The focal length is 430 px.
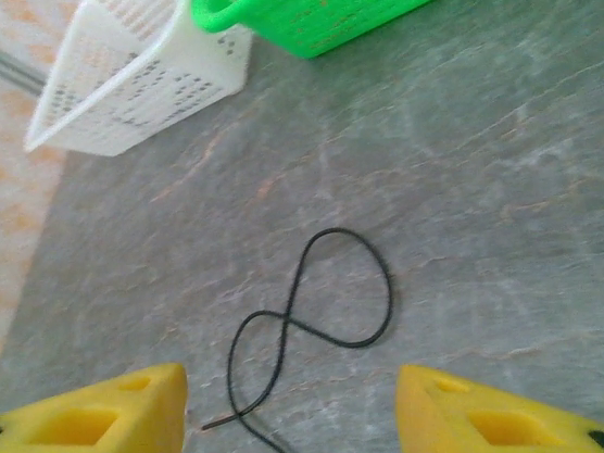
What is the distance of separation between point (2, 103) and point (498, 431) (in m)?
0.935

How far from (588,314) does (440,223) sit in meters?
0.083

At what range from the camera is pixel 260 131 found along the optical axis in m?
0.385

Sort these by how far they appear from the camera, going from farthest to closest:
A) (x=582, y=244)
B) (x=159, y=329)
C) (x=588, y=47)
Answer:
(x=159, y=329) → (x=588, y=47) → (x=582, y=244)

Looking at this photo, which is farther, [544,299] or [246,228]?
[246,228]

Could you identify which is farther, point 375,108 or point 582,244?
point 375,108

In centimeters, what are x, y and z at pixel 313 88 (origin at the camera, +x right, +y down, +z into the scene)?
(0.9, -11.6, 35.6)

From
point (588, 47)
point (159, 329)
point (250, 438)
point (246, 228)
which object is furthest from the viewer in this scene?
point (159, 329)

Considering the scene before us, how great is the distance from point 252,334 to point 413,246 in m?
0.133

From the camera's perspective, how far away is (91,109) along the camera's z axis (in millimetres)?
424

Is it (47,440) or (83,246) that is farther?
(83,246)

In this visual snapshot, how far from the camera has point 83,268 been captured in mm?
538

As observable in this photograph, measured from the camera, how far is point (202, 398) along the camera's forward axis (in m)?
0.317

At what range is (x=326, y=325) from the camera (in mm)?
267

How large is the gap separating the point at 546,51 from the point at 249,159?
0.237m

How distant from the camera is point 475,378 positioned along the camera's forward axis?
0.202m

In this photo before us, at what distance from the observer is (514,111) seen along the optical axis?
0.234 m

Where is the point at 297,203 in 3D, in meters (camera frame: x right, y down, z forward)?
(-0.004, -0.017, 0.322)

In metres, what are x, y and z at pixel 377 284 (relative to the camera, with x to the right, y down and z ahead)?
(0.045, 0.034, 0.253)

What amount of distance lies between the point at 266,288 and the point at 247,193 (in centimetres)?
9.4

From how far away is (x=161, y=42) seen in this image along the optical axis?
328 mm

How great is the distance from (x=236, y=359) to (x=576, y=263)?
8.71 inches

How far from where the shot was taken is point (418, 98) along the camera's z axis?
0.921 feet
